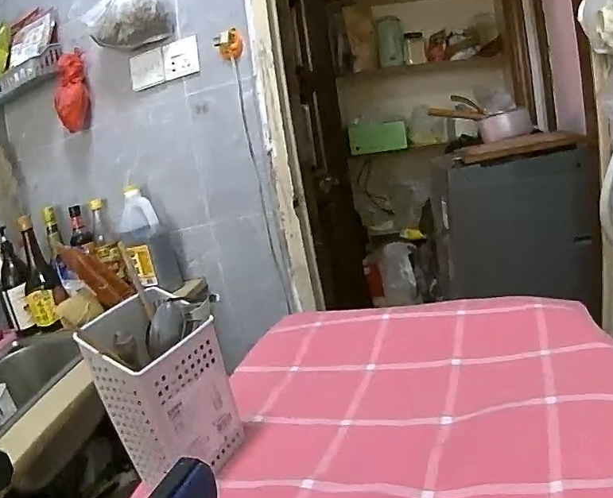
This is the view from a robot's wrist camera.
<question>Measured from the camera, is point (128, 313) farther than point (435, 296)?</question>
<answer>no</answer>
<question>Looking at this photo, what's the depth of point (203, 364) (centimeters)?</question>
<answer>roughly 44.1cm</answer>
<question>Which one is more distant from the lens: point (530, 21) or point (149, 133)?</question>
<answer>point (530, 21)</answer>
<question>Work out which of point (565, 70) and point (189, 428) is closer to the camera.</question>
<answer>point (189, 428)</answer>
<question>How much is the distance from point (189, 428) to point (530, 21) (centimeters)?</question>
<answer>roughly 209.4cm</answer>
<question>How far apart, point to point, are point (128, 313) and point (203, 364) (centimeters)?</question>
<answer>roughly 9.4cm</answer>
